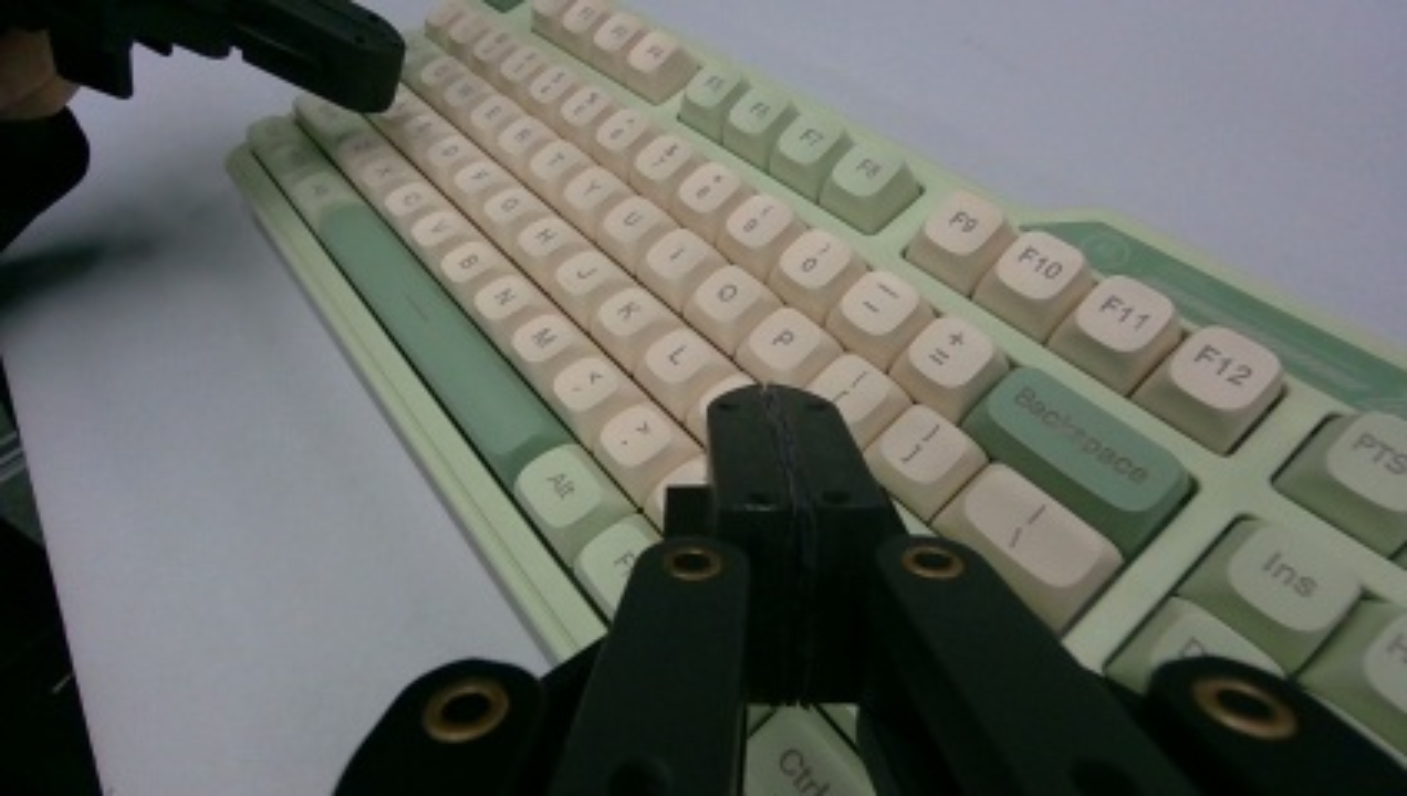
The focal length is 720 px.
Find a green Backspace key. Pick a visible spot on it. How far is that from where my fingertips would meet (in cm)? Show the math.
Where the fingertips would meet: pixel (759, 439), depth ≈ 11.2 cm
Green Backspace key: pixel (1073, 439), depth ≈ 12.8 cm
Forward = object depth - fingertip depth = 12.8 - 11.2 = 1.6 cm
Right of the fingertips ≈ 5.8 cm
Down from the fingertips ≈ 0.1 cm
Straight-line distance = sqrt(forward^2 + right^2 + down^2) = sqrt(1.6^2 + 5.8^2 + 0.1^2) = 6.0 cm
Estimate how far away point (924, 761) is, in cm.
6.0
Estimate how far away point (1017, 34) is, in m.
0.254
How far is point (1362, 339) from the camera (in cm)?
13.4
